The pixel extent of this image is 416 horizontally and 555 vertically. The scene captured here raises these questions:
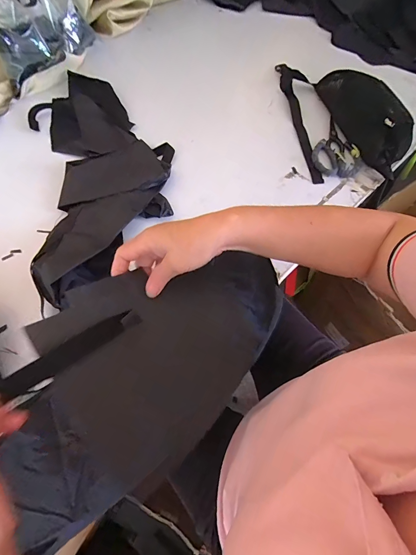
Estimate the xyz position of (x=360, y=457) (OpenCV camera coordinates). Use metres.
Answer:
(0.111, 0.131, 0.204)

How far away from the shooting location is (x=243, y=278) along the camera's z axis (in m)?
0.480

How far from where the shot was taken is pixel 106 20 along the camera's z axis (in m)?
0.759

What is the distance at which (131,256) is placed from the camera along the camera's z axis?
341mm

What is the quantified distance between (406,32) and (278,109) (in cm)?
45.7

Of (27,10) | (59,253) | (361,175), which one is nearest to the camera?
(59,253)

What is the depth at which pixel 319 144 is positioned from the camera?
643 millimetres

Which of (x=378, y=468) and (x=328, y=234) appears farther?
(x=328, y=234)

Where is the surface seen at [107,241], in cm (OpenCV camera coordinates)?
(-17.3, -6.3, 53.1)

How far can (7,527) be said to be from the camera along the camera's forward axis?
207mm

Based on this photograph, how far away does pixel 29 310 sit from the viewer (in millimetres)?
511

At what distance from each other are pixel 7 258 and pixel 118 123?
36.6 centimetres

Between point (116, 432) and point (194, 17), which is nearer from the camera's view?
point (116, 432)

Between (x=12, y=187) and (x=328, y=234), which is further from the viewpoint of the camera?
(x=12, y=187)

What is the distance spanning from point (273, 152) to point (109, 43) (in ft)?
1.772

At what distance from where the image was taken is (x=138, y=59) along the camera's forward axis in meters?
0.833

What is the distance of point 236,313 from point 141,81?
753 millimetres

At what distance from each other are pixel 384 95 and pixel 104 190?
651mm

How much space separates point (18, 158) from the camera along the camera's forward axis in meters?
0.648

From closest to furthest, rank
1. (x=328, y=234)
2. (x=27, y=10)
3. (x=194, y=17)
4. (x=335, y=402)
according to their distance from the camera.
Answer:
(x=335, y=402), (x=328, y=234), (x=27, y=10), (x=194, y=17)

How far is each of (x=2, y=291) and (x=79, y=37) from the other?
25.57 inches

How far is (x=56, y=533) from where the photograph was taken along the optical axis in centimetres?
39.9

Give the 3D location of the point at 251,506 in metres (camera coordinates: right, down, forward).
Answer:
(0.040, 0.208, 0.261)
